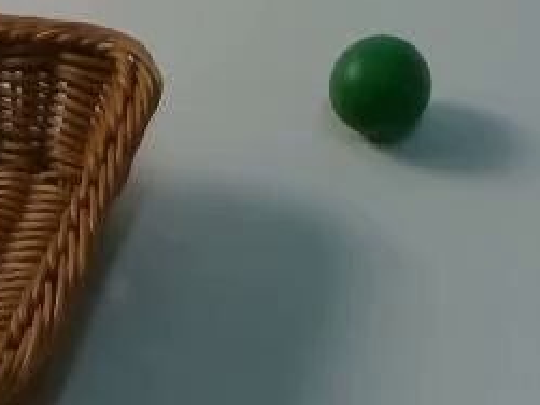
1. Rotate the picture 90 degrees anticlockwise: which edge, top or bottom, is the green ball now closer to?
top
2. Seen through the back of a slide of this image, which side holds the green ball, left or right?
left
